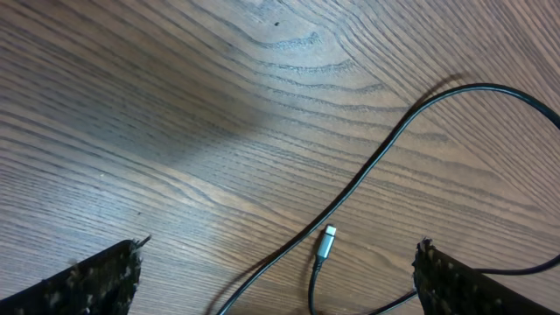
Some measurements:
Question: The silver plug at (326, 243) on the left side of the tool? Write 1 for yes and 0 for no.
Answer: 0

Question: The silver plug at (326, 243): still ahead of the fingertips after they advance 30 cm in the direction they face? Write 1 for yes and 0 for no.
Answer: 0

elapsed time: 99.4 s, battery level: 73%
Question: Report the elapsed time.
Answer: 99.4 s

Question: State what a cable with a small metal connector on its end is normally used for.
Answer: Charging devices or transferring data

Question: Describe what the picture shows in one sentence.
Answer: A black cable with a small metal-tipped connector lies on a brown wood-grain surface, with dark gripper fingers at the lower left and right edges.

